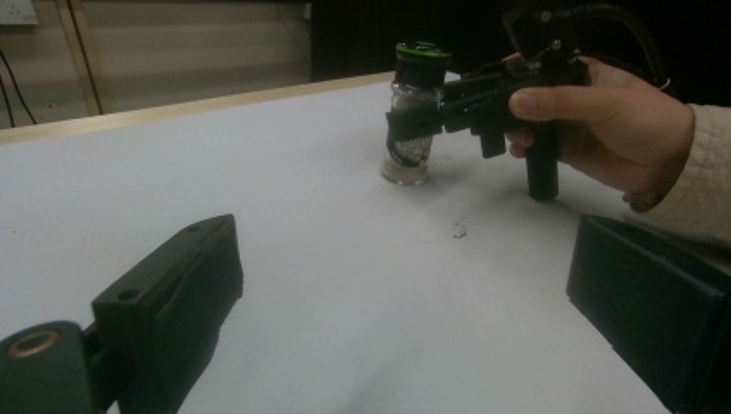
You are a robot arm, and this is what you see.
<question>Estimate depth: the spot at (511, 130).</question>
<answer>0.257 meters</answer>
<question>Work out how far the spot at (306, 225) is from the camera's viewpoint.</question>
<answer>0.256 meters</answer>
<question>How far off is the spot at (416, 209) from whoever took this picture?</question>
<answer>0.287 meters</answer>
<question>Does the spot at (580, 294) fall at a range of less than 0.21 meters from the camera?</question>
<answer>yes</answer>
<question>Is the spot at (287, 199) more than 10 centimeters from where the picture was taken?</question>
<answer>yes</answer>
